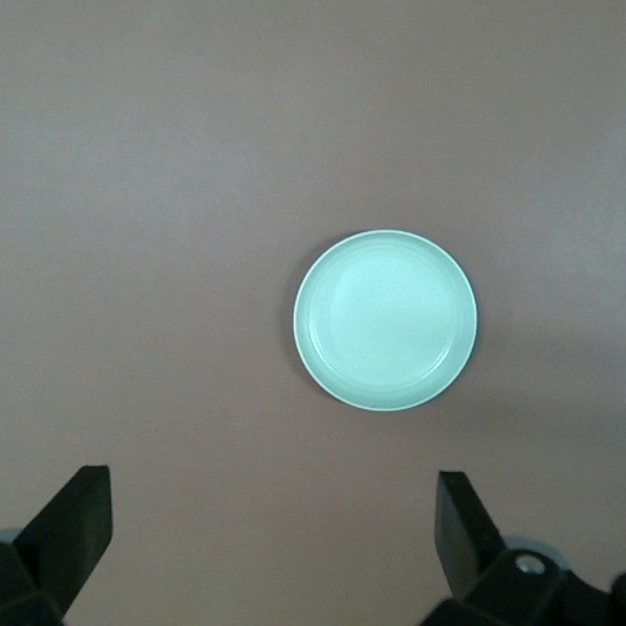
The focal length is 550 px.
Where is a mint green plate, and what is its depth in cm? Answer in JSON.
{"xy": [385, 305], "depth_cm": 62.4}
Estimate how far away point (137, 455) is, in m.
0.646
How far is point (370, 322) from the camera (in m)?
0.625
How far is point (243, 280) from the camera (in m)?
0.628
